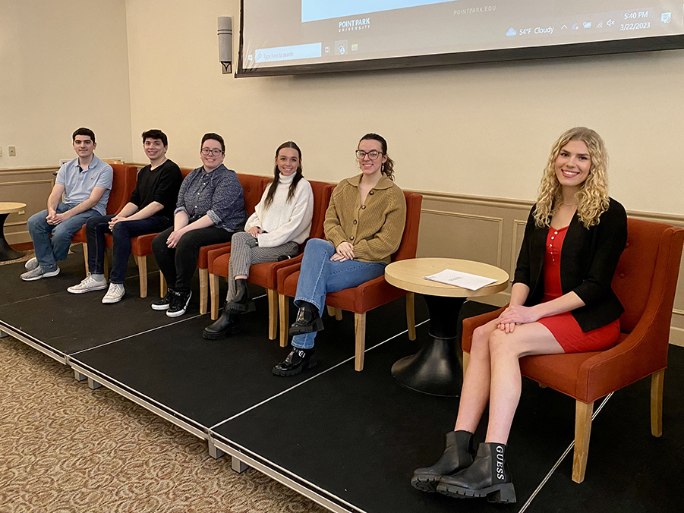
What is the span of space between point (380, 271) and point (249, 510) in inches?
57.5

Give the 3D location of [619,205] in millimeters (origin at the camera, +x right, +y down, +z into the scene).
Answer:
(1037, -191, 2177)

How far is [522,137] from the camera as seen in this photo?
12.2 ft

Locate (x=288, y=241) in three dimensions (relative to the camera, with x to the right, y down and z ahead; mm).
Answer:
(-332, -91, 3587)

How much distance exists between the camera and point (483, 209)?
13.0 ft

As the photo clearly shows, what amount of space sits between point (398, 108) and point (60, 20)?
3.92m

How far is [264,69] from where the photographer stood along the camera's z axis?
16.2ft

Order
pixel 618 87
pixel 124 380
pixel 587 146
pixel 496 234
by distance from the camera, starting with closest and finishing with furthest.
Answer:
pixel 587 146 < pixel 124 380 < pixel 618 87 < pixel 496 234

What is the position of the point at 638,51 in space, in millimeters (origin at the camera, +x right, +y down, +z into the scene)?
(1594, -1105, 3142)

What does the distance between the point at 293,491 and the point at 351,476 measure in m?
0.25

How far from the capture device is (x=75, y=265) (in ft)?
16.3

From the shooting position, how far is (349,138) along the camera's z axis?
4.60 meters

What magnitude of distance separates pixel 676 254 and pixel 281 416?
5.49ft

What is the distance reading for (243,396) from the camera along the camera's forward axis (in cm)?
264

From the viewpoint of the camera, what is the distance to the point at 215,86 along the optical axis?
5605 millimetres

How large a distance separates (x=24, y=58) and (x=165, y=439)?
16.0ft

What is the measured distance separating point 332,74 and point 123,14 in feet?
10.5

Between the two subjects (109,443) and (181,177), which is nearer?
(109,443)

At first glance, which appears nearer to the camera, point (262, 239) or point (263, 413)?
point (263, 413)

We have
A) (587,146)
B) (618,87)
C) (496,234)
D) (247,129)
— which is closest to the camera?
(587,146)

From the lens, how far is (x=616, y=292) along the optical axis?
2.36m

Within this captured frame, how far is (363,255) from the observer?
3.09m
